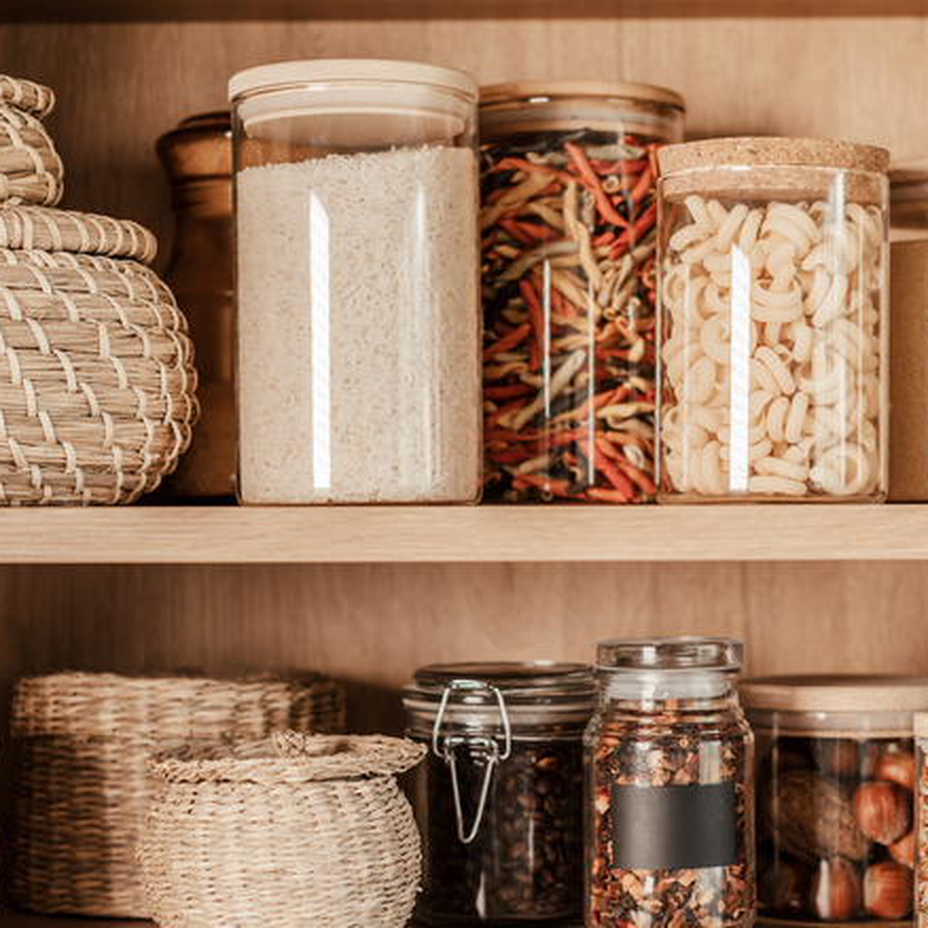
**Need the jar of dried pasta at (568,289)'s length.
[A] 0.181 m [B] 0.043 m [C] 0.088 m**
[A]

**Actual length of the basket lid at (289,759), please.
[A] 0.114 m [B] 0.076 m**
[A]

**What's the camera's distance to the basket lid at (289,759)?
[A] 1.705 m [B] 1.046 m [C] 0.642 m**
[B]

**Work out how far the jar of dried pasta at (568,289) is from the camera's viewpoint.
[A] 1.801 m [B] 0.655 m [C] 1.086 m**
[C]

